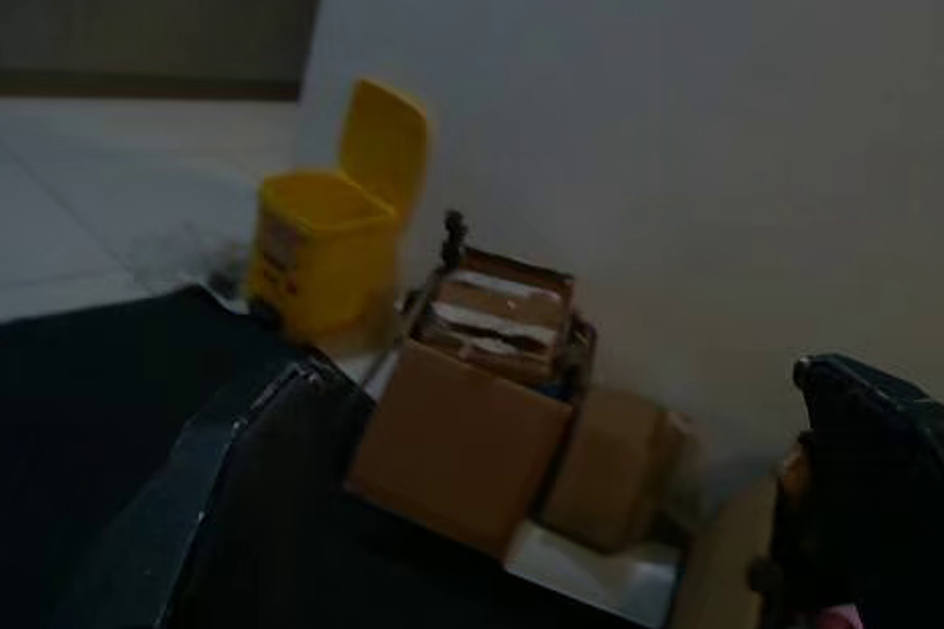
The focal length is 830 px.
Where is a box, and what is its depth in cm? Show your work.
Pixel: (624, 445)
Edges: (583, 543), (642, 398)
Apparent size = sqrt((642 - 583)**2 + (543 - 398)**2) = 157 px
Physical size ~ 20.9 cm
Depth = focal length * physical size / apparent size = 830 * 20.9 / 157 = 110.5 cm
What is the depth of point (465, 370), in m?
1.12
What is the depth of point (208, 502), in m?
0.07
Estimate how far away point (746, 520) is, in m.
1.01
